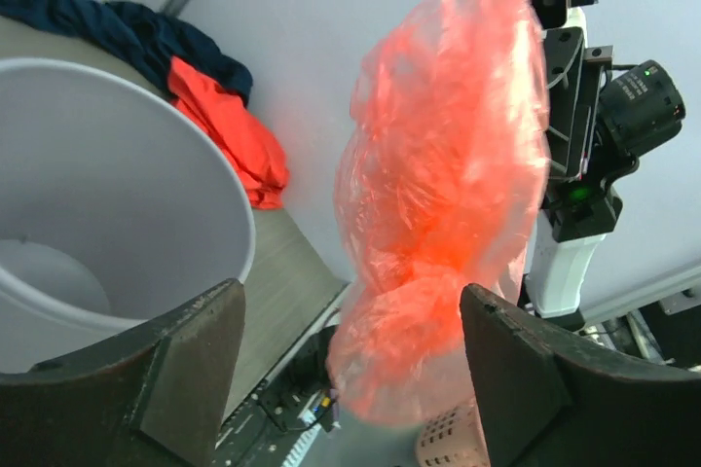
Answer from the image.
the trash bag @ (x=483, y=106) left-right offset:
Right by 5 centimetres.
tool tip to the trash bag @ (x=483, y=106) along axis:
7 centimetres.
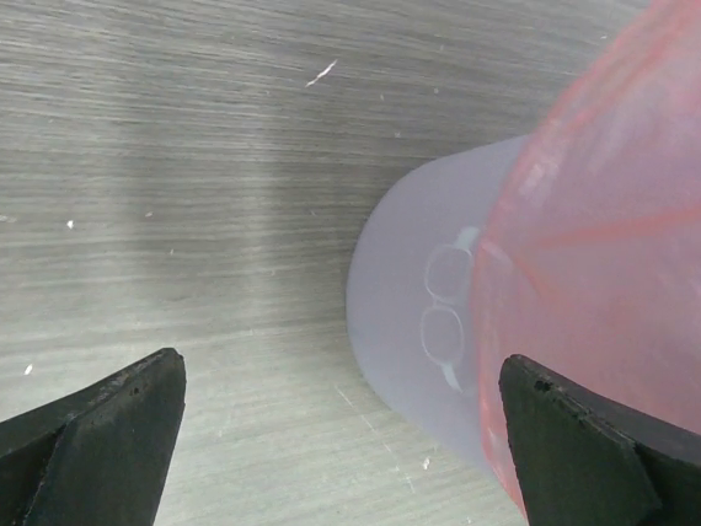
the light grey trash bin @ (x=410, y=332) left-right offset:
Right by 3 centimetres.
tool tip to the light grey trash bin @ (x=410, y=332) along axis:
8 centimetres.
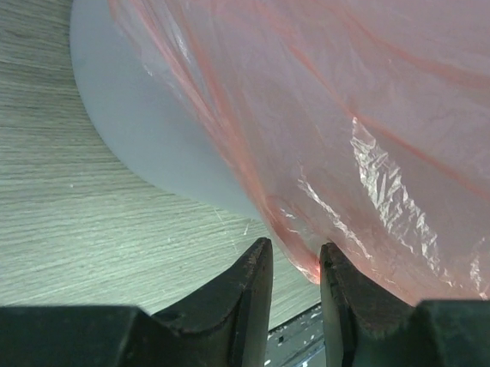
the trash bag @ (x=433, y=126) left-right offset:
Right by 4 centimetres.
